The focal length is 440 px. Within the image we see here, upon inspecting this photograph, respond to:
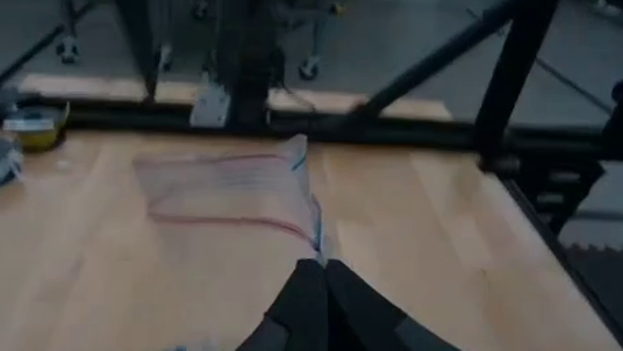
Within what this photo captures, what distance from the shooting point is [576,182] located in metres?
0.723

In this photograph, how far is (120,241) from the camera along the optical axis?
0.443m

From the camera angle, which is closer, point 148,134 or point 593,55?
point 148,134

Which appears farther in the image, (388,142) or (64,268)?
(388,142)

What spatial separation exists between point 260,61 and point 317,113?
14.3 cm

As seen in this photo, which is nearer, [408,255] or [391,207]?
[408,255]

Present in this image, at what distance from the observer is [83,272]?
1.318ft

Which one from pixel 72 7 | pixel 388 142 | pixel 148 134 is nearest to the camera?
pixel 148 134

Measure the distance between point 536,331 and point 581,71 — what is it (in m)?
3.492

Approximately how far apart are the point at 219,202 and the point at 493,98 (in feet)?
1.358

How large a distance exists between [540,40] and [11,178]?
0.685m

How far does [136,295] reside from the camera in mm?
387

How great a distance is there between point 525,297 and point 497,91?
12.25 inches

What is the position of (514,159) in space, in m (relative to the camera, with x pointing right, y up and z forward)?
(0.305, 0.022, 0.681)

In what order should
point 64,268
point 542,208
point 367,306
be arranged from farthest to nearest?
1. point 542,208
2. point 64,268
3. point 367,306

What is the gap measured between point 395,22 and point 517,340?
3.711 m

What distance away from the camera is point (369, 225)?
1.689 feet

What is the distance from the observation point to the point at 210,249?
45.0cm

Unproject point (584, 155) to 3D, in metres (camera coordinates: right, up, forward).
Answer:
(0.422, 0.029, 0.705)

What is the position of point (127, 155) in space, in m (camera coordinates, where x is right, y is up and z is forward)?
(-0.246, 0.026, 0.575)

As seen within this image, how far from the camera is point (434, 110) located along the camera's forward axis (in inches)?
31.09

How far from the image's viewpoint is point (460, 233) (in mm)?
524

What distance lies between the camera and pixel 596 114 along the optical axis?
8.958ft
